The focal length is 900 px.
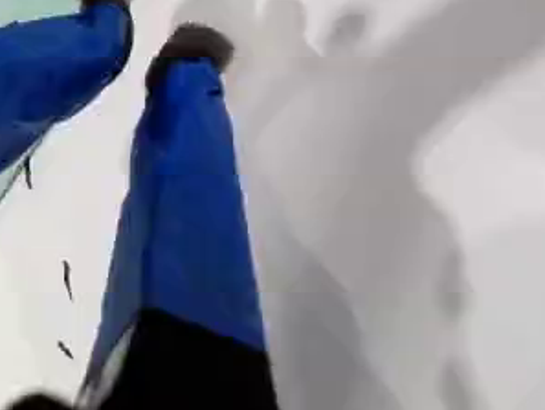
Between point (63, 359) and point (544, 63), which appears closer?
point (544, 63)

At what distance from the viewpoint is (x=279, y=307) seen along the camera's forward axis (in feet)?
0.651

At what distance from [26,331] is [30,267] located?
0.017m

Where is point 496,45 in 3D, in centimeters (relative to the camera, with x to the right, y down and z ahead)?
(4.1, -3.0, 17.2)

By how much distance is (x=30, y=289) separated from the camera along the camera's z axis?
0.747 feet

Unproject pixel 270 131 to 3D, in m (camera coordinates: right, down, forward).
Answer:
(0.000, -0.016, 0.193)

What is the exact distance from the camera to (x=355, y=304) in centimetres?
19.1

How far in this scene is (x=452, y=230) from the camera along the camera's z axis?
18.1 cm

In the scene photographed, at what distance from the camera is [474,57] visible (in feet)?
0.569

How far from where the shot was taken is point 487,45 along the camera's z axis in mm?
172

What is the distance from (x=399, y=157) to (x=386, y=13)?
28 millimetres

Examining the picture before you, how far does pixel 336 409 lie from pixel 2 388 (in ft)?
0.305

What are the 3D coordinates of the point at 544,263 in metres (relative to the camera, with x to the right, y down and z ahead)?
(0.049, 0.010, 0.175)

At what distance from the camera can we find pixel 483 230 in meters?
0.178

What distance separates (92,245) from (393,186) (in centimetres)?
7.6

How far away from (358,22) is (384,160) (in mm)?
28

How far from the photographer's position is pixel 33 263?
8.90 inches

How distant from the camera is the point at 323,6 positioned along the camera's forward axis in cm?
18.4

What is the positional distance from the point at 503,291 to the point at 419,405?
0.029 m
